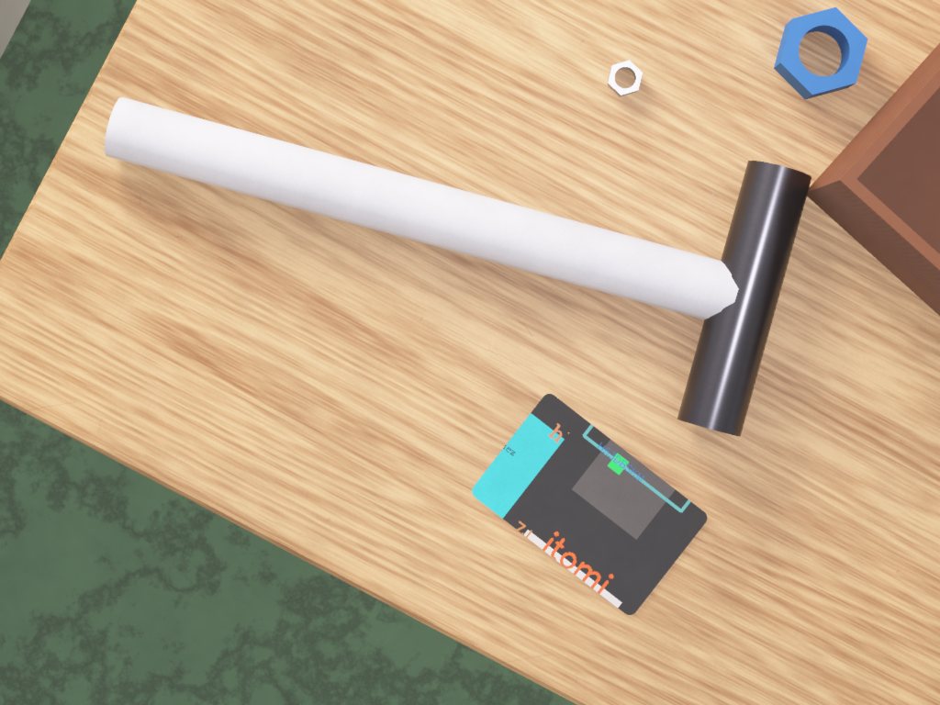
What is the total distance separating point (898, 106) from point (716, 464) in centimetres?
16.5

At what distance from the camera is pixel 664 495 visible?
776mm

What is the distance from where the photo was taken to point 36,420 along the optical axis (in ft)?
4.93

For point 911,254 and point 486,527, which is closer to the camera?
point 911,254

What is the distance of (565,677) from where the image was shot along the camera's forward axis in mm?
778

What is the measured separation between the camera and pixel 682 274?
2.458 ft

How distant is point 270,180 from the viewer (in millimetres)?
750

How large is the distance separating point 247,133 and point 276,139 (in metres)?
0.02

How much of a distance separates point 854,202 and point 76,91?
3.037ft

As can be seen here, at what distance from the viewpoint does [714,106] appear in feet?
2.54

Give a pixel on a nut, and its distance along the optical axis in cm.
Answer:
(841, 35), 76.0 cm

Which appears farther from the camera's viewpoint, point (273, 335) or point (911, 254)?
point (273, 335)

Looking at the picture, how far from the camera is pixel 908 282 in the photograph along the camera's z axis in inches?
30.12

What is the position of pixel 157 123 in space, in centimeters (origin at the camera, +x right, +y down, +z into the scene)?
(-12.6, -9.3, 74.9)

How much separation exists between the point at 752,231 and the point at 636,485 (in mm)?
116

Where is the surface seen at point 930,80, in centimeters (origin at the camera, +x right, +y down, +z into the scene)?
(17.3, -10.2, 69.9)

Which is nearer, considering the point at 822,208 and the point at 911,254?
the point at 911,254

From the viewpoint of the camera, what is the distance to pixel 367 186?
749mm

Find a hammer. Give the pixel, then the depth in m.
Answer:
[517,236], 0.749 m
